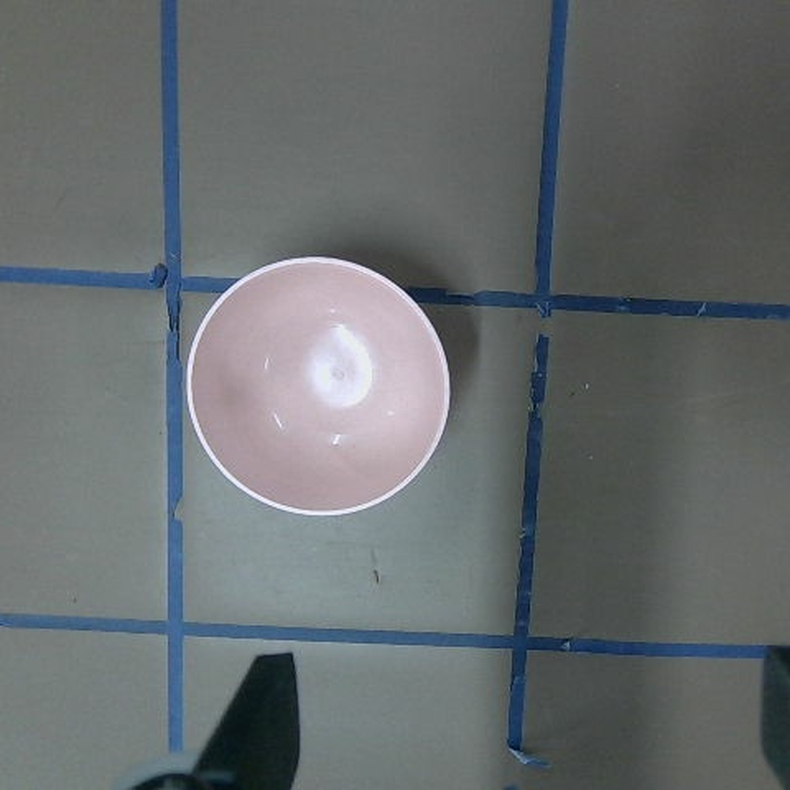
left or right from the jaws to the pink bowl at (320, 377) ... left
the pink bowl depth along approach from fingertips ... 341 mm
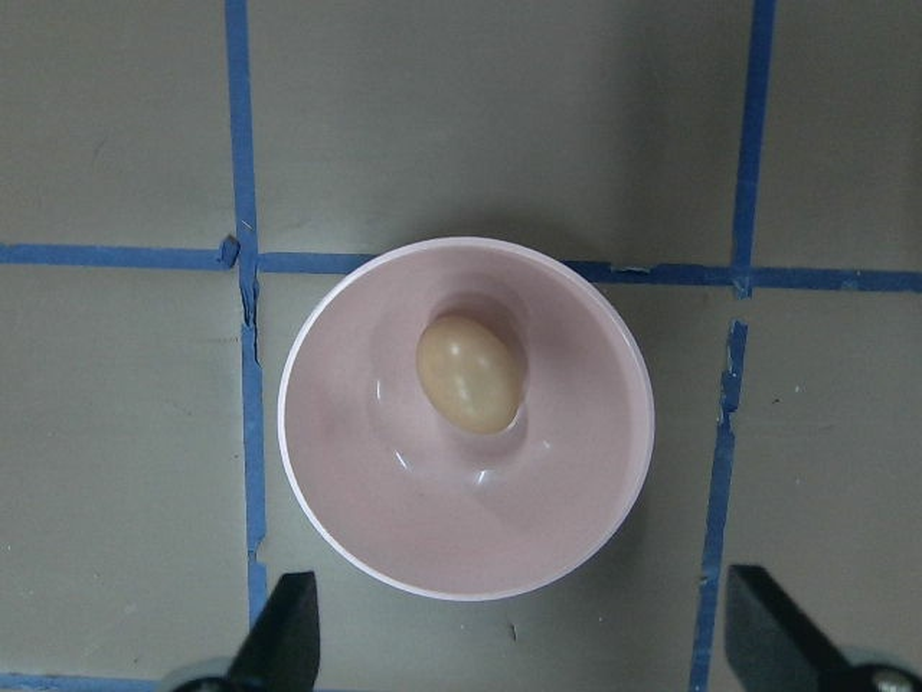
left or right from the jaws to the pink bowl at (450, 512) ... left
the pink bowl depth along approach from fingertips ... 151 mm
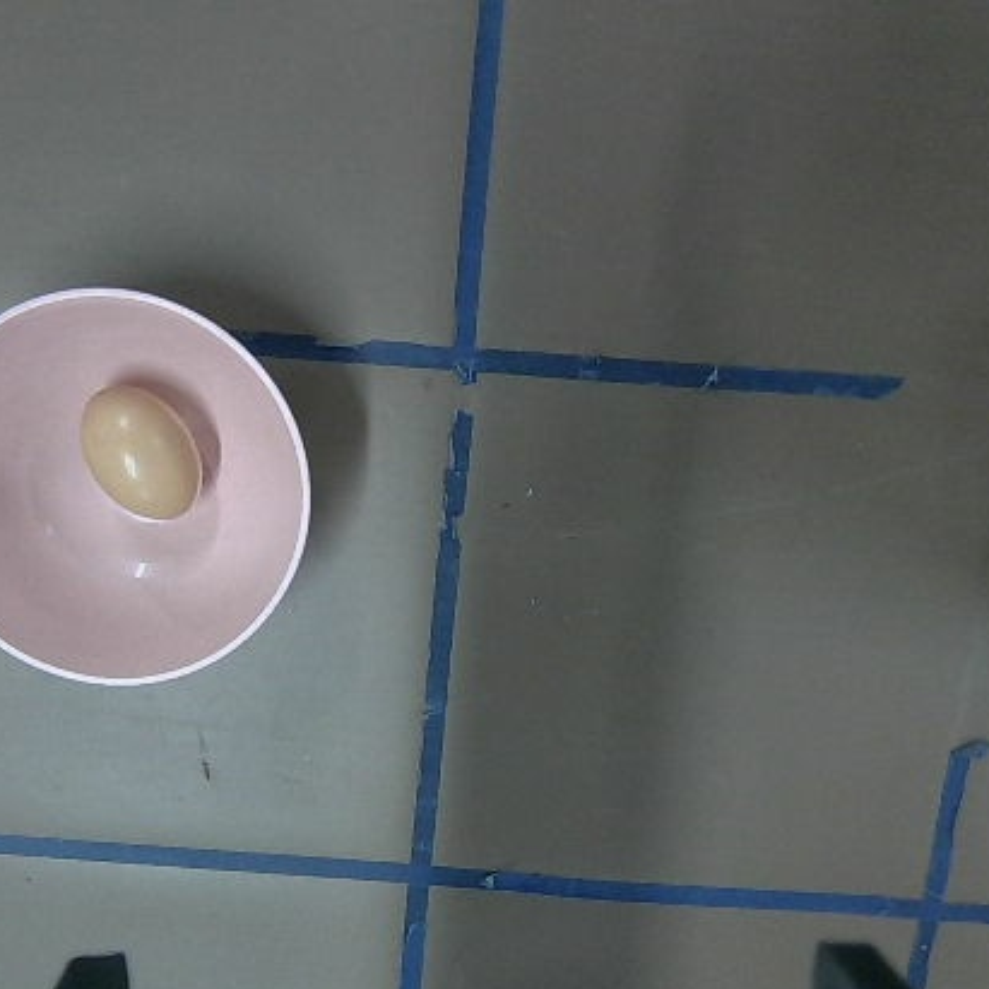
left or right from the jaws to the pink bowl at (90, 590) ... left
the pink bowl depth along approach from fingertips ... 318 mm
